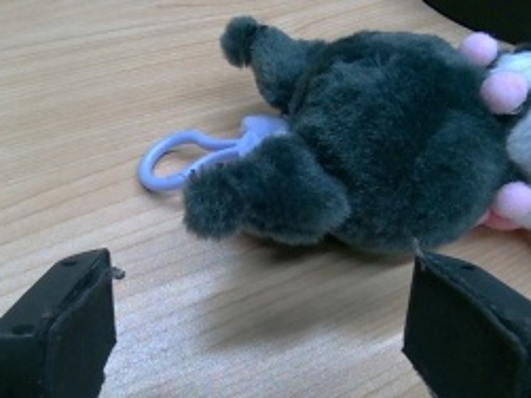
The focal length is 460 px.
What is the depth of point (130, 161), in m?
0.166
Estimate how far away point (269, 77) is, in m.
0.149
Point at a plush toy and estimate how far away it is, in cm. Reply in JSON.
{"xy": [383, 168], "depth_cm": 11.1}
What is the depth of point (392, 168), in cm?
11.1
